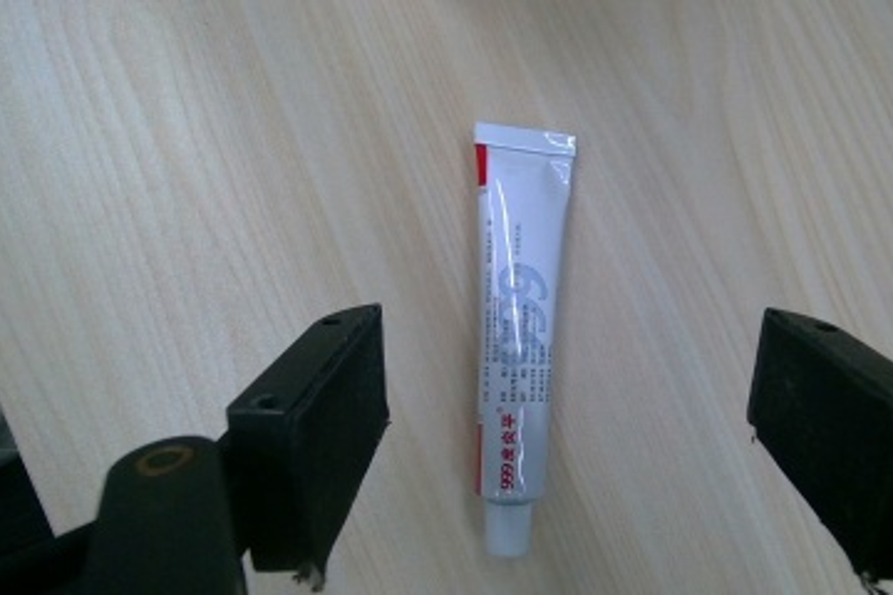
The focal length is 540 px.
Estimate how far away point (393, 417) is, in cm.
17.5
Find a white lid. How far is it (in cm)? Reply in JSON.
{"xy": [507, 514], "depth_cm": 16.2}
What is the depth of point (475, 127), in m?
0.185
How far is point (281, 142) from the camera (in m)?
0.174
